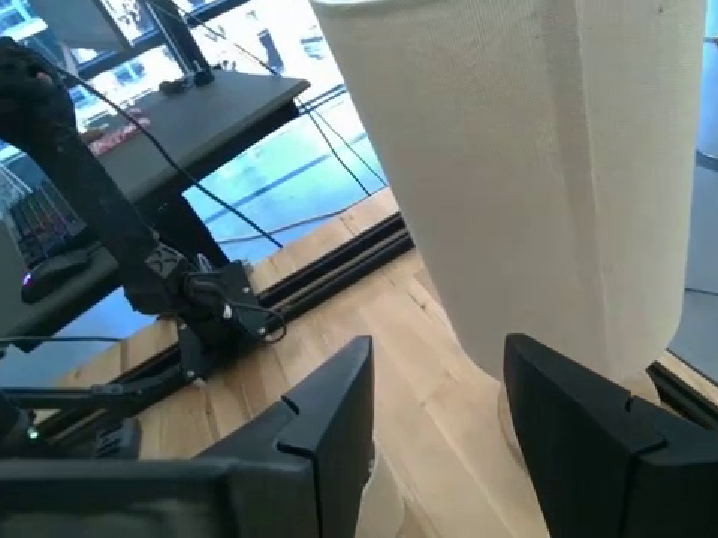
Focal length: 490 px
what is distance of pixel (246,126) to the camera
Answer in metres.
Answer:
0.979 m, roughly.
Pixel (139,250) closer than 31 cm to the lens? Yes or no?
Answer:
no
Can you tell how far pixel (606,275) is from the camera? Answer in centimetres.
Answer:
Close to 21.5 cm.
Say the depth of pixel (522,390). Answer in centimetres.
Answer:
Maybe 8.9 cm.
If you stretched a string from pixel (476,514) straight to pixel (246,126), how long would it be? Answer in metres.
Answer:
My estimate is 0.820 m.
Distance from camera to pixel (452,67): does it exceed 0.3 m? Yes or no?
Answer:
no
